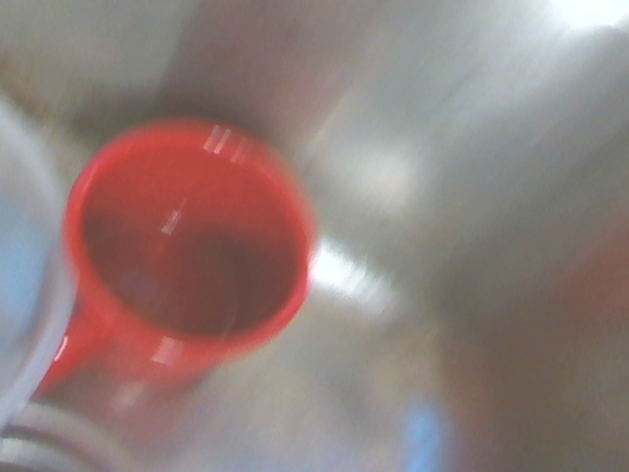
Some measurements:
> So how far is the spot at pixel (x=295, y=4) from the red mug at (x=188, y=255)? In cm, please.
12.4cm.
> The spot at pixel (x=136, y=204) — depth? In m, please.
0.374m.
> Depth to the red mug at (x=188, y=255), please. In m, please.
0.397m.
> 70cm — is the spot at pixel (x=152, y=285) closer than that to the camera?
Yes.
